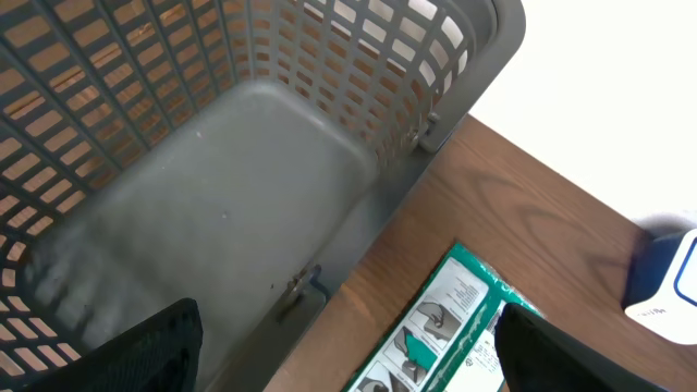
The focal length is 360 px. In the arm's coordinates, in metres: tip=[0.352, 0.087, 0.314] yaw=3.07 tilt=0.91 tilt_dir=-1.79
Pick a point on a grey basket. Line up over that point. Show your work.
Grey basket: pixel (117, 65)
Going straight down, the gripper lands at: (295, 352)
Offset right in the picture ≈ -0.182 m
Offset up in the picture ≈ 0.228 m
Picture right, in the arm's axes = (cos(yaw), sin(yaw)) = (cos(3.07), sin(3.07)) = (-0.997, 0.072)
Picture up, in the arm's axes = (-sin(yaw), cos(yaw)) = (-0.072, -0.997)
Move = offset right × picture right + offset up × picture up = -0.182 × (-0.997, 0.072) + 0.228 × (-0.072, -0.997) = (0.165, -0.240) m
Goal = tip + move = (0.352, 0.087) + (0.165, -0.240) = (0.517, -0.153) m
Length of the move = √(0.165² + (-0.240)²) = 0.291 m
Lined up before the move (within 0.02 m)? 0.291 ≥ 0.02, so no
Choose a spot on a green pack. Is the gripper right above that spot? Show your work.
Green pack: pixel (433, 355)
Going straight down, the gripper lands at: (295, 352)
Offset right in the picture ≈ 0.154 m
Offset up in the picture ≈ -0.002 m
Picture right, in the arm's axes = (cos(yaw), sin(yaw)) = (cos(3.07), sin(3.07)) = (-0.997, 0.072)
Picture up, in the arm's axes = (-sin(yaw), cos(yaw)) = (-0.072, -0.997)
Move = offset right × picture right + offset up × picture up = 0.154 × (-0.997, 0.072) + (-0.002) × (-0.072, -0.997) = (-0.153, 0.013) m
Goal = tip + move = (0.352, 0.087) + (-0.153, 0.013) = (0.199, 0.100) m
Length of the move = √((-0.153)² + 0.013²) = 0.154 m
Lined up (within 0.02 m)? 0.154 ≥ 0.02, so no
